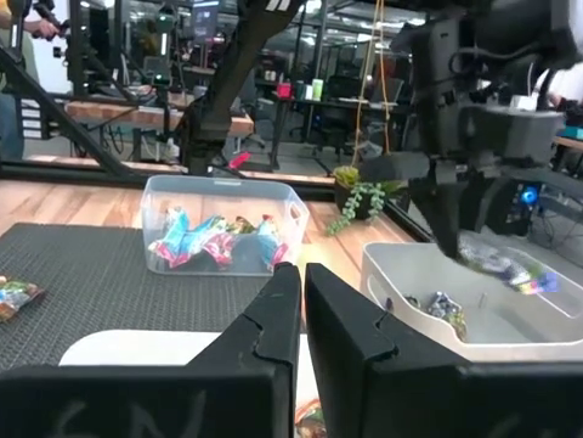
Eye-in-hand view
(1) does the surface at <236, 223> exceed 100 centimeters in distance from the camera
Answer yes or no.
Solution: no
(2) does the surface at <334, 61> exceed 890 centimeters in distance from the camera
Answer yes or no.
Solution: no
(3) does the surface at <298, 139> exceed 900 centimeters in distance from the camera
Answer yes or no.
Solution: no
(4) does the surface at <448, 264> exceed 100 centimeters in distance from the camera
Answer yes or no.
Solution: no
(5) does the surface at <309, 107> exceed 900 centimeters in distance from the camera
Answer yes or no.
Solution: no
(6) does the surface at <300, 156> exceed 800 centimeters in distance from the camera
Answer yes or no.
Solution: no
